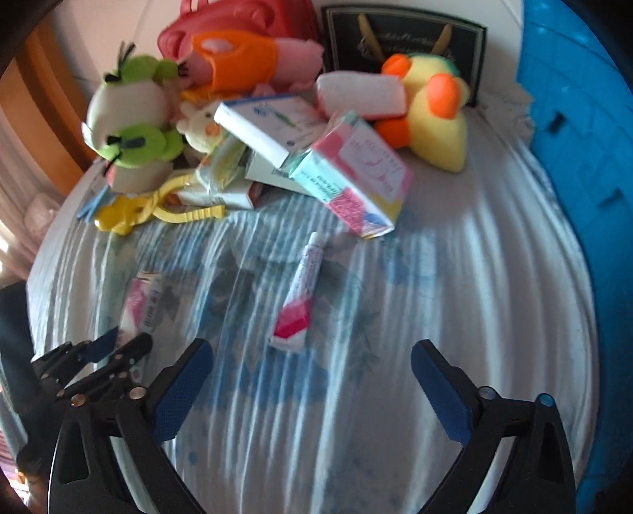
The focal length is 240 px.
the surface at 239,79 depth: 19.4 cm.
the surface at 126,207 distance to camera: 23.5 cm.
the surface at 501,201 depth estimate: 19.4 cm.
depth to the surface at 257,147: 15.3 cm.
distance camera to the surface at 241,77: 19.3 cm.
